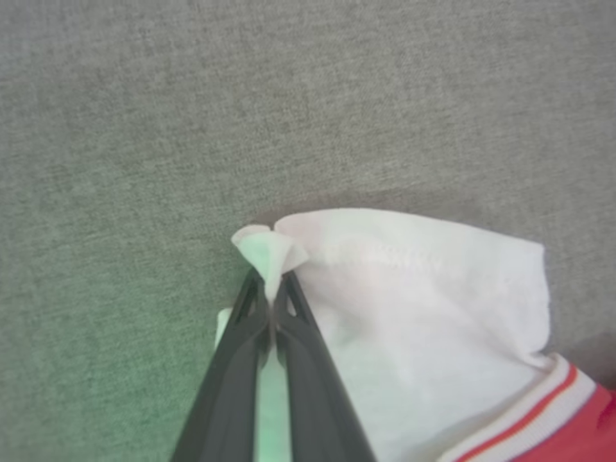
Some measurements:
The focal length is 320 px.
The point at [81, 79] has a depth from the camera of ten centimetres.
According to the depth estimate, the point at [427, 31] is twelve centimetres from the camera.
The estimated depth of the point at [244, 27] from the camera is eleven centimetres.
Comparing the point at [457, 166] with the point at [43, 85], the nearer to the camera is the point at [43, 85].
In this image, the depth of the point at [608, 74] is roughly fourteen centimetres.
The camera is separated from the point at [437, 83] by twelve centimetres.
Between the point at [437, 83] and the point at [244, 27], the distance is eight centimetres.
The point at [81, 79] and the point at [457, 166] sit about fourteen centimetres from each other.
